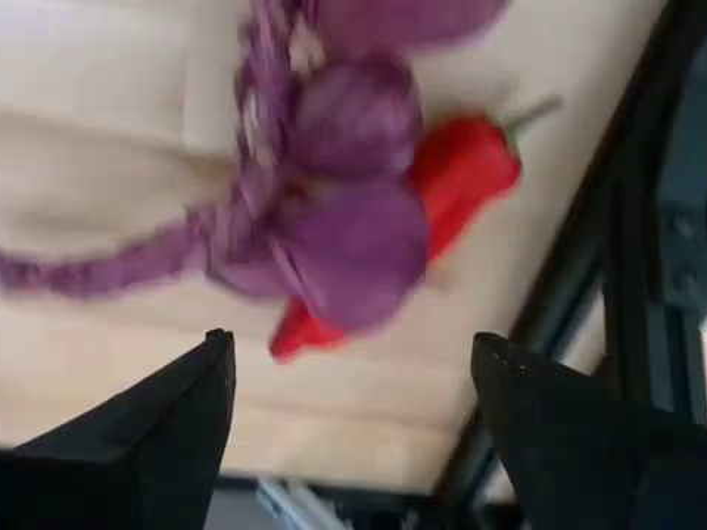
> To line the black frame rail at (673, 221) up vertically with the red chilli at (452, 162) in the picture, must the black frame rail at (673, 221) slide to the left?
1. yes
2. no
1
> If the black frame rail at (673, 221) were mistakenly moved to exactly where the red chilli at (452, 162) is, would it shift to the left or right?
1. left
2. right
1
